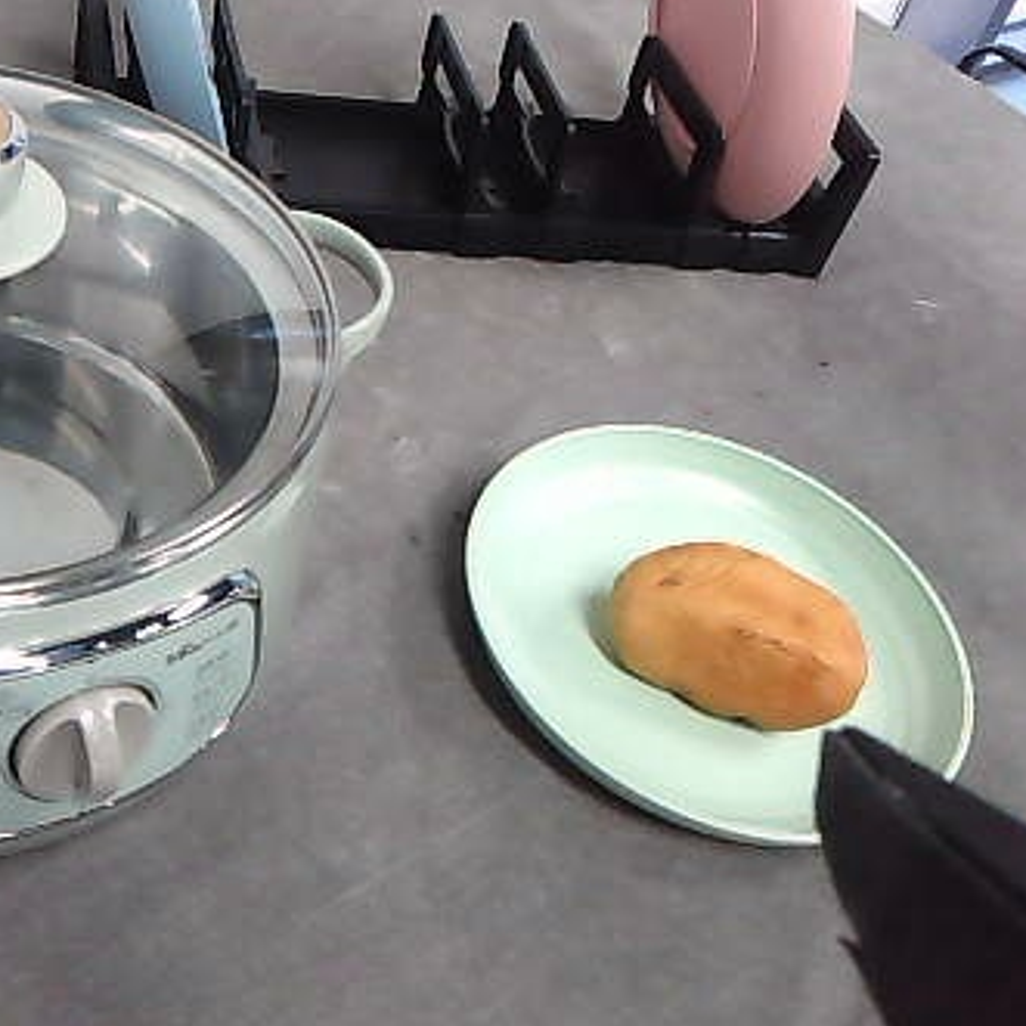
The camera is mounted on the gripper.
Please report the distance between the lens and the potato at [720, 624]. 20.1in
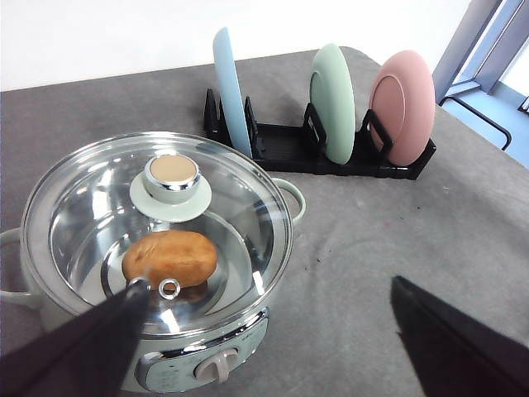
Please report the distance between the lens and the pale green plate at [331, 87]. 22.3in
